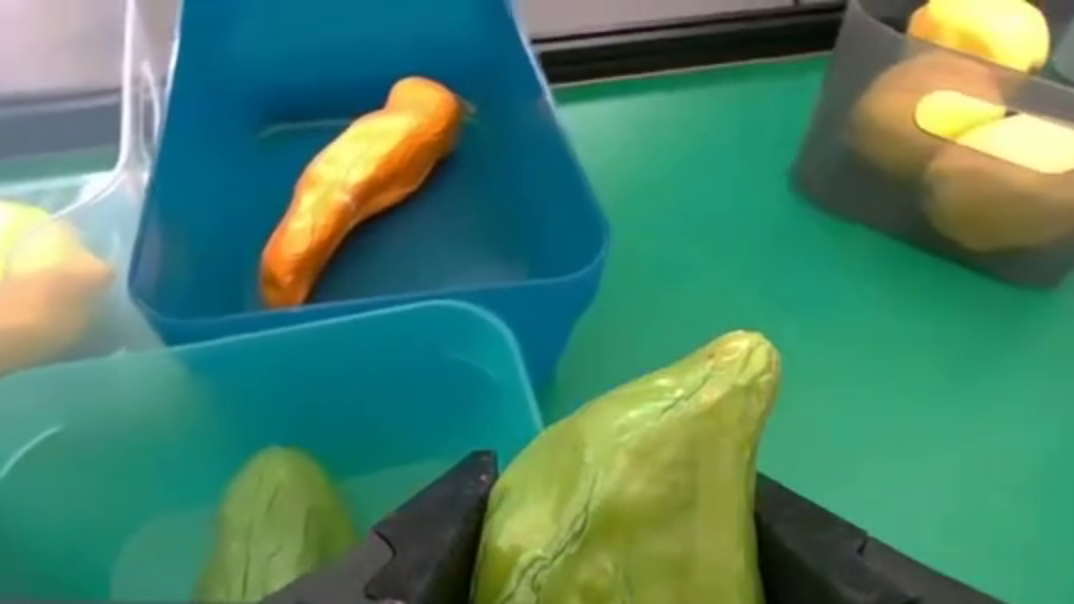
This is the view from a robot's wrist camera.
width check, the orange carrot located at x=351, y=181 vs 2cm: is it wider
yes
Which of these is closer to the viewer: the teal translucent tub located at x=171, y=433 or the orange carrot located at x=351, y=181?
the teal translucent tub
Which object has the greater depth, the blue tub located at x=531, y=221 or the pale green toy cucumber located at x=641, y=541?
the blue tub
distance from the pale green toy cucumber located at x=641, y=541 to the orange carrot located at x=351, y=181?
225mm
